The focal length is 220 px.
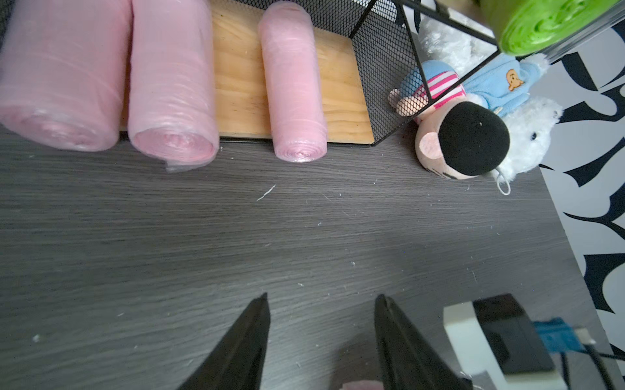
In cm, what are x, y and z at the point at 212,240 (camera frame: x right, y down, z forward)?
(-8.6, 4.0, 17.7)

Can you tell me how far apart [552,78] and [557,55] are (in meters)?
0.049

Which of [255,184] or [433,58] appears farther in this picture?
[433,58]

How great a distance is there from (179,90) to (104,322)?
0.145 metres

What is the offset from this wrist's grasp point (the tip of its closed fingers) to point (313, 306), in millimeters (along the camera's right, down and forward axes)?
(-5, 51, 102)

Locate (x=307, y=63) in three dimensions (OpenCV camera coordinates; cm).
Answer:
(-1.0, -10.5, 19.7)

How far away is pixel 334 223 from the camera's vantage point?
23.3cm

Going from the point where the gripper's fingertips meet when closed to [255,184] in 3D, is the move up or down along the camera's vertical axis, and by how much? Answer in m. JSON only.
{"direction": "up", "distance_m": 0.053}

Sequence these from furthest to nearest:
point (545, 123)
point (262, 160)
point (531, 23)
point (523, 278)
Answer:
point (523, 278) > point (545, 123) > point (262, 160) > point (531, 23)

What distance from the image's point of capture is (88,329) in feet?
0.436

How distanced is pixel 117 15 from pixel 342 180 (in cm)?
21.7

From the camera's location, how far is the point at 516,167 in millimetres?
356

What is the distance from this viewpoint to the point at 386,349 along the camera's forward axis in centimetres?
7.5

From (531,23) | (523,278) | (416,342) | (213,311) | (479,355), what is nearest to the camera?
(416,342)

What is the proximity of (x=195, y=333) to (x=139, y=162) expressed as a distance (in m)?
0.127

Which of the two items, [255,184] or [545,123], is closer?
[255,184]

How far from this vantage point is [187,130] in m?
0.139

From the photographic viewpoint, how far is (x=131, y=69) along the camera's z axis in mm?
138

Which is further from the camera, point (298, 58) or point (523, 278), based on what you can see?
point (523, 278)

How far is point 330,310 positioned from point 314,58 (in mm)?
221

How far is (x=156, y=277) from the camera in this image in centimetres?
15.4

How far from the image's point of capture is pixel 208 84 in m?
0.159

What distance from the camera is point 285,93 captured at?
0.599ft

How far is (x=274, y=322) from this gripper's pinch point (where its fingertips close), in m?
0.106

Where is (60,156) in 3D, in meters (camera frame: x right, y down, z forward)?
(-0.178, -0.020, 0.150)

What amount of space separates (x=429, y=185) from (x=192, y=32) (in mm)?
321

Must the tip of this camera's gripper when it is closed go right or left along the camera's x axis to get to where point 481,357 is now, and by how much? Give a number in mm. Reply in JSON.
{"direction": "right", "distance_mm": 95}
